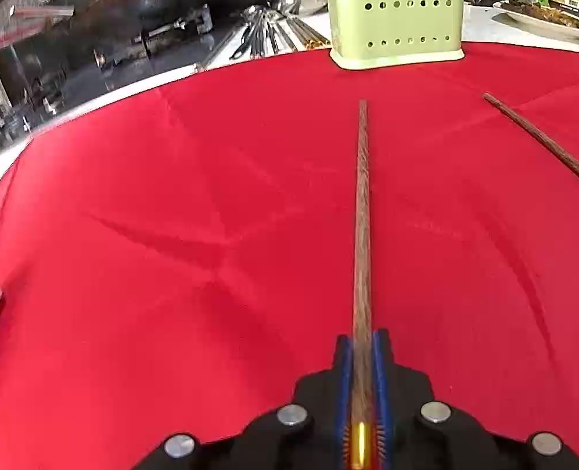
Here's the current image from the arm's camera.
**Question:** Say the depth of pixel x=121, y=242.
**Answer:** About 21.3 cm

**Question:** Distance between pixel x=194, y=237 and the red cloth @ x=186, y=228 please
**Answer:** About 1.2 cm

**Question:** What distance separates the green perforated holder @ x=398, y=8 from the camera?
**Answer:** About 29.1 cm

